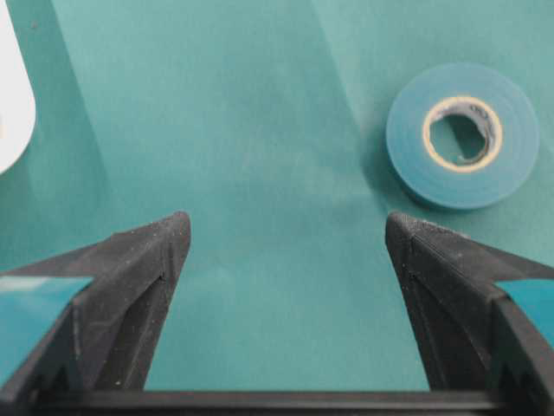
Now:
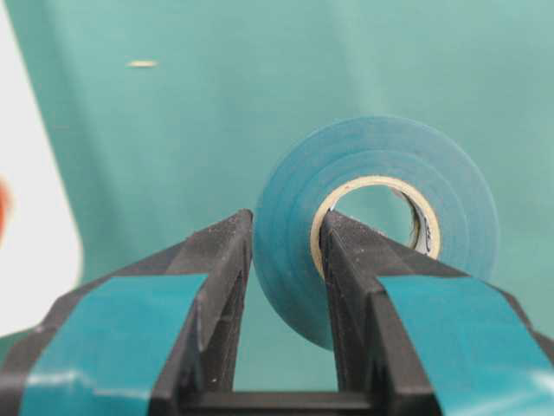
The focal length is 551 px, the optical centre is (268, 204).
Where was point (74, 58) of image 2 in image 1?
out of view
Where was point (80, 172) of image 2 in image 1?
[44, 63]
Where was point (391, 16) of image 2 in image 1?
out of view
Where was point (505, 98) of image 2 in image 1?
out of view
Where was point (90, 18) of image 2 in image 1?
out of view
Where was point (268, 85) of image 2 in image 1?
out of view
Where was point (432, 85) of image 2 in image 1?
out of view
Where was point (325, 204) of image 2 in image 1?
moved
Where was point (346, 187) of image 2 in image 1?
moved
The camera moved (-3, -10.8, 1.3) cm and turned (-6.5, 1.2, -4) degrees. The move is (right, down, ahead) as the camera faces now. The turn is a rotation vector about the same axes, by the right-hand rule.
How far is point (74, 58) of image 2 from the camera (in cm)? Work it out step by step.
Same point in image 1: out of view, so can't triangulate
Estimated depth ≈ 29.1 cm
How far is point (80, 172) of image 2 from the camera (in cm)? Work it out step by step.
Same point in image 1: (44, 63)
Lens distortion: small
With the camera's turn undone = (44, 63) rotated by (6.5, -1.2, 4) degrees = (35, -24)
Parallax in y = -24 - 172 = -196 px
Pixels from centre = -24 - 204 = -228 px
Depth = (focal length · move down - pixels from centre · move ahead) / parallax = (551 · (-10.8) - (-228) · 1.3) / (-196) = (-5950.8 - (-296.4)) / (-196) = -5654.4 / (-196) = 28.8 cm
